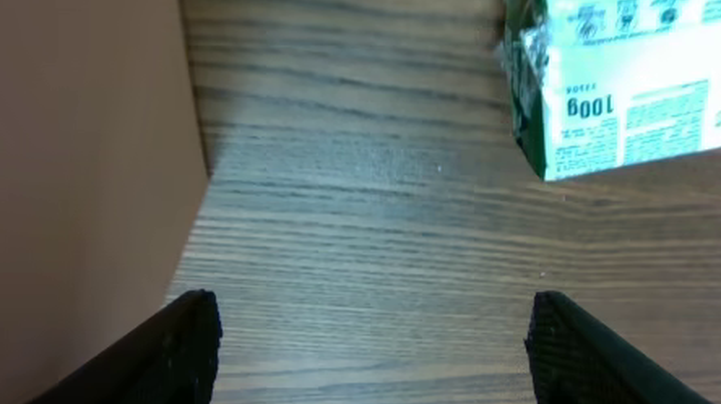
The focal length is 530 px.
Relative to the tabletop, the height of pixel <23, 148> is 70 mm.
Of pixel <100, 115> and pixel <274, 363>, pixel <274, 363> is lower.
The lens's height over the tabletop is 141 mm.
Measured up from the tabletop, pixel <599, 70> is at 30 mm.
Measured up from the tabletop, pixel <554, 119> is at 29 mm.
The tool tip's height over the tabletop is 77 mm.
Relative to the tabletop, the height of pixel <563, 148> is 29 mm.
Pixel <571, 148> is 29 mm above the tabletop.
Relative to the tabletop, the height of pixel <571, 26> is 30 mm.
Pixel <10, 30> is 65 mm above the tabletop.
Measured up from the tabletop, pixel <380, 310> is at 0 mm.
